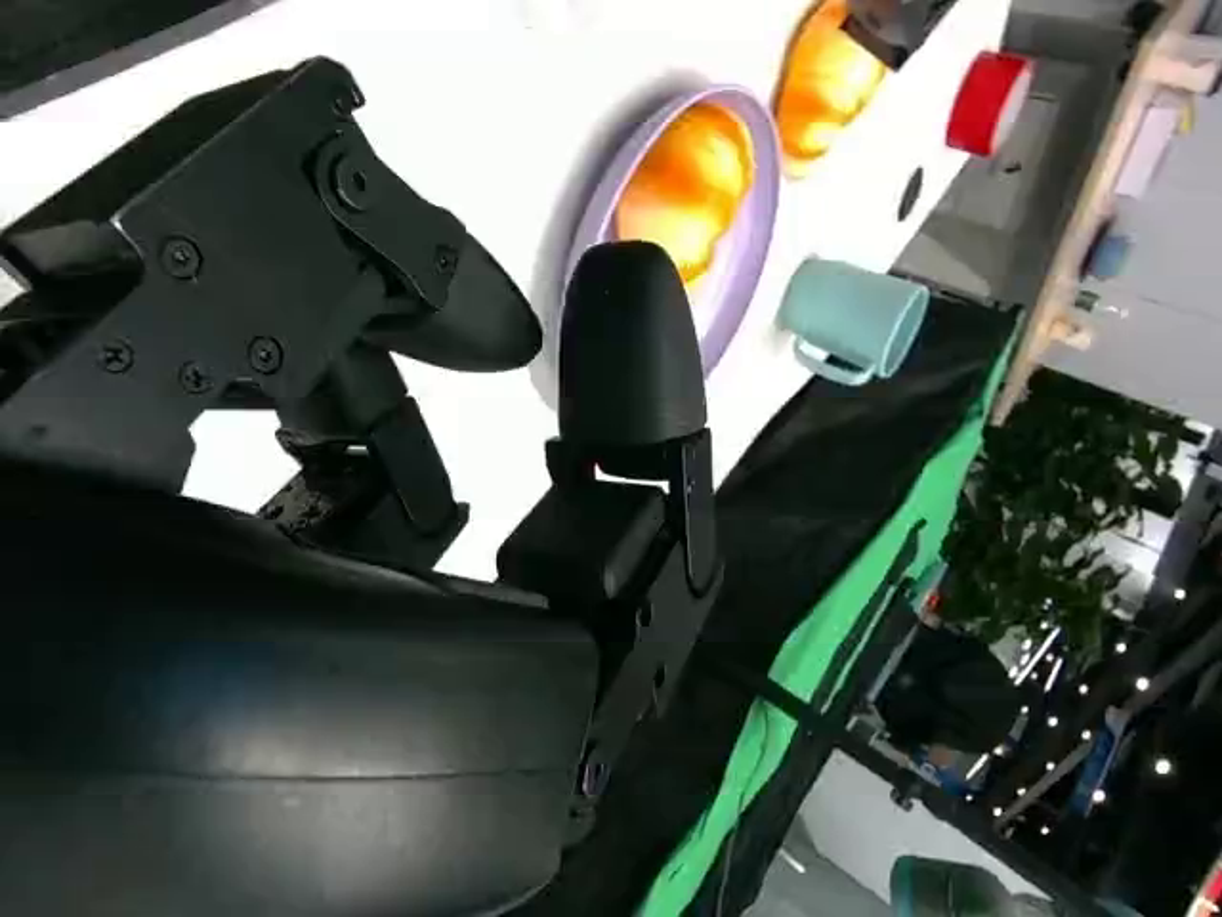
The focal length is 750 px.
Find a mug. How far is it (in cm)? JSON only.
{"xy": [854, 314], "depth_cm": 58.1}
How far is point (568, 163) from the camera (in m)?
0.325
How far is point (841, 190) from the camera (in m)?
0.607
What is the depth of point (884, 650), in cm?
142.3
